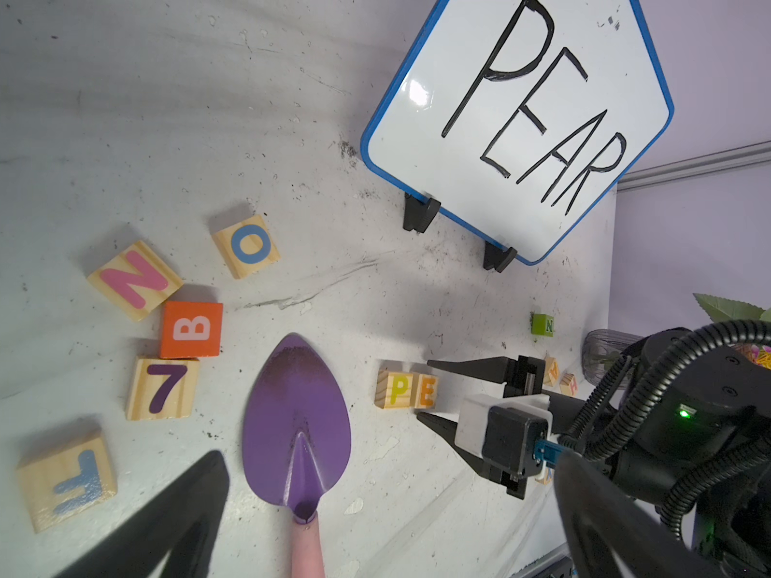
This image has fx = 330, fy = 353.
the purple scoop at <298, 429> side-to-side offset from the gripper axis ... left: 0.06 metres
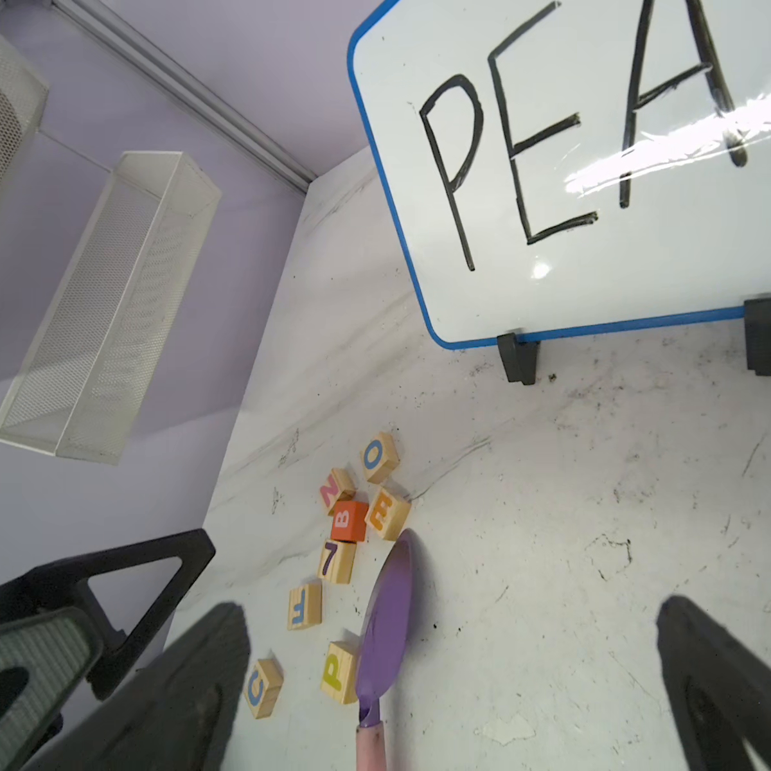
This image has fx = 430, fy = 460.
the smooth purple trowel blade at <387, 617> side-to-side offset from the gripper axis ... left: 0.04 metres
